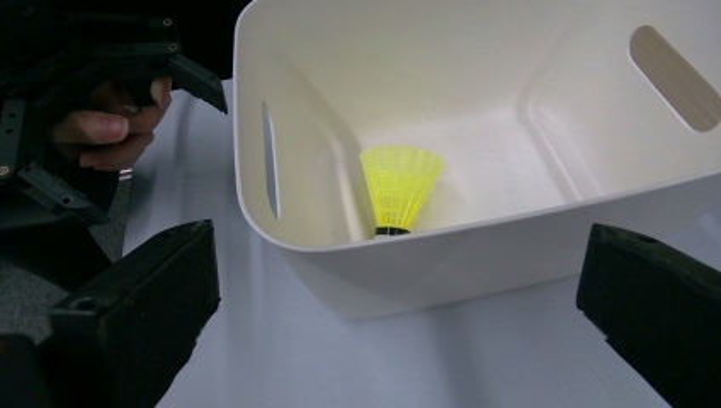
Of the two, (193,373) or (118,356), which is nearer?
(118,356)

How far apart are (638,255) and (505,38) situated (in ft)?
0.901

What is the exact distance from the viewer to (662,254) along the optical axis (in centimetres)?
6.9

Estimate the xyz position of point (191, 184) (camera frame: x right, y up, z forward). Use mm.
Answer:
(-155, 18, 340)

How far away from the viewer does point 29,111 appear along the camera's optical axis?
19.9cm

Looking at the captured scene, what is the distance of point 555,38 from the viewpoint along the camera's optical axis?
0.968 ft

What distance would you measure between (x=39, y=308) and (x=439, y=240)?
4.184ft

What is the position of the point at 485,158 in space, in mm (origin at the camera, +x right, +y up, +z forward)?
(110, 39, 323)

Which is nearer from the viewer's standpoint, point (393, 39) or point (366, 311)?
point (366, 311)

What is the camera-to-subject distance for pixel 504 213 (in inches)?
11.70

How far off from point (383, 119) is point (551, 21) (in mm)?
152

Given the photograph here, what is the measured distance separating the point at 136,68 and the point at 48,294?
1119 mm

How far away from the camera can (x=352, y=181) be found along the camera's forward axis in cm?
32.5

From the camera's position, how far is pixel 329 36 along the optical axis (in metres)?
0.263

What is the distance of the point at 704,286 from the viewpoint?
0.198ft

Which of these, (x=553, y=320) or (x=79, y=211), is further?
(x=553, y=320)

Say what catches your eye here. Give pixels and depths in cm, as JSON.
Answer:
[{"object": "yellow shuttlecock", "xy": [397, 187], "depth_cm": 27.3}]

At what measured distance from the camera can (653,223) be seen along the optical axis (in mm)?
187
